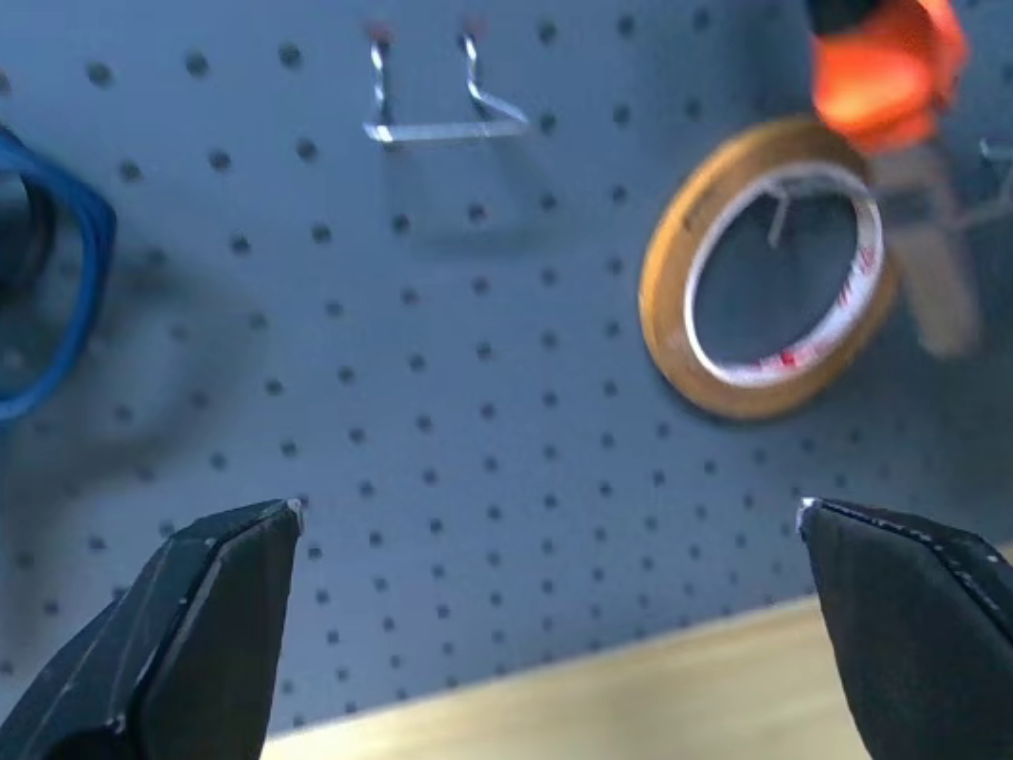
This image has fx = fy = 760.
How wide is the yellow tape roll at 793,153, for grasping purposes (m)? About 0.096 m, judging by the image.
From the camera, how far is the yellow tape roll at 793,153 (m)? Around 0.244 m.
